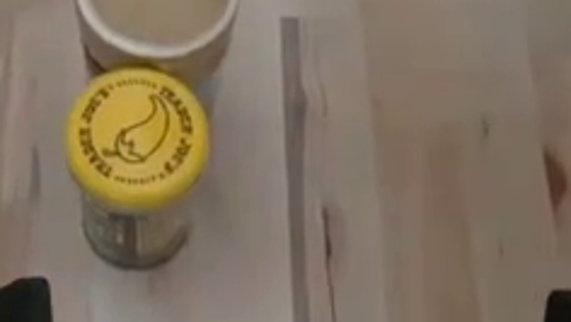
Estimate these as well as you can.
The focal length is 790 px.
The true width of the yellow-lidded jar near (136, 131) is 43 mm.
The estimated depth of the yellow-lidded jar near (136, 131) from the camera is 260 mm.
